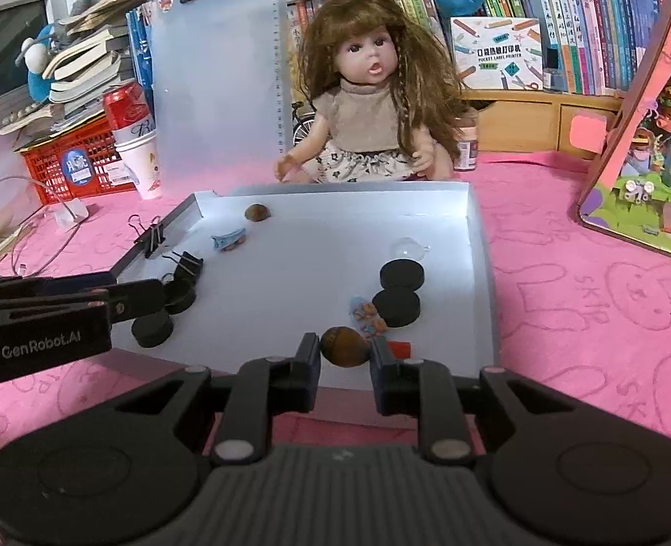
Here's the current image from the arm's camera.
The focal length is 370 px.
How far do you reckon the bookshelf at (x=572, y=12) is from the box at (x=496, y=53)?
12.9 cm

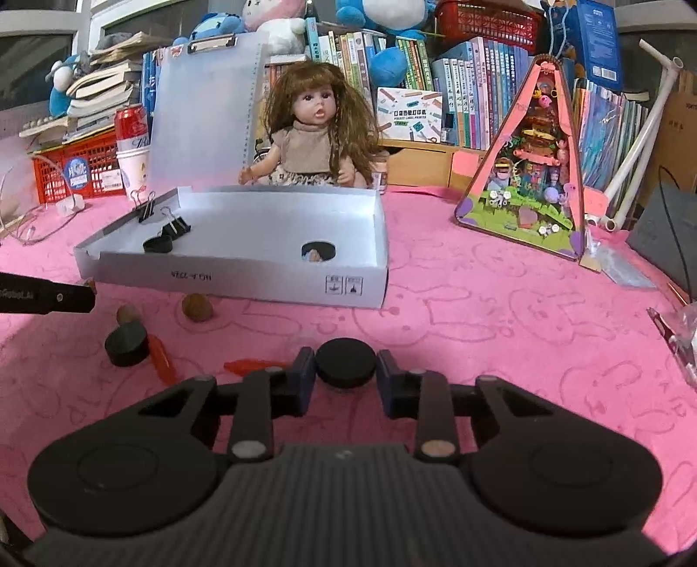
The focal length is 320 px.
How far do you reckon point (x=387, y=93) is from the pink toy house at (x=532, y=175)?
29.4 cm

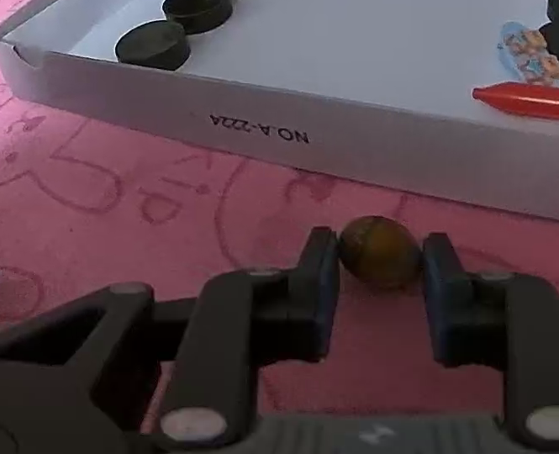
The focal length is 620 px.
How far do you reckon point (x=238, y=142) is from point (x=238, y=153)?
0.6 cm

